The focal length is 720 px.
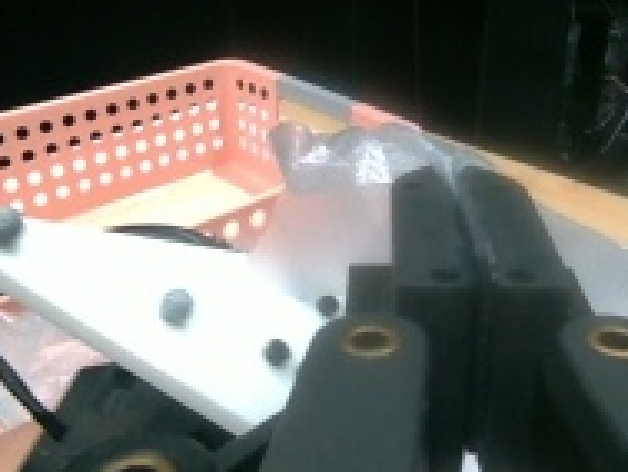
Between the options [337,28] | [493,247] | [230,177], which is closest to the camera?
[493,247]

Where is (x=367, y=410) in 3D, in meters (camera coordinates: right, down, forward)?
(0.005, 0.015, 0.063)

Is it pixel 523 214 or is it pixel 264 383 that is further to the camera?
pixel 264 383

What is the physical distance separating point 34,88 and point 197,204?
0.867 metres

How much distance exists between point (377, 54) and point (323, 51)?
0.118 metres

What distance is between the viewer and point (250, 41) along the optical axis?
5.130 ft

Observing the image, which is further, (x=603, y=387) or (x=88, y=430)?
(x=88, y=430)

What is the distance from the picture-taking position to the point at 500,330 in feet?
0.255

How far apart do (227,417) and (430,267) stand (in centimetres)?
5.8

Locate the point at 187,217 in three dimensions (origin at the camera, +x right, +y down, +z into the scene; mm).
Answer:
(-85, -13, 509)

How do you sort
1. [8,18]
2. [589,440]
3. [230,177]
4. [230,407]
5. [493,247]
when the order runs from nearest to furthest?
1. [589,440]
2. [493,247]
3. [230,407]
4. [230,177]
5. [8,18]

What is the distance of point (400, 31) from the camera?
159.0 centimetres

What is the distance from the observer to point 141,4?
1337 mm

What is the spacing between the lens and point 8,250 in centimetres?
13.4

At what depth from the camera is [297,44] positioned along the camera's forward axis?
1.625 metres

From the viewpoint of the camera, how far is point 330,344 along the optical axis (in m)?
0.072

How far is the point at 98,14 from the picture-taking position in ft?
4.232

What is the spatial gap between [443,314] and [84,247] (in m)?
0.084

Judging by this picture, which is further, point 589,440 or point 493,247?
point 493,247

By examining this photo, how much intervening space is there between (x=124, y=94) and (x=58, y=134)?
51 mm

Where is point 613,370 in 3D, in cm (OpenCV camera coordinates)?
(2.8, 1.3, 6.5)

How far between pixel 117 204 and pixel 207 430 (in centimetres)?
42.0

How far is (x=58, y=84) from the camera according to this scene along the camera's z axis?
1289 mm
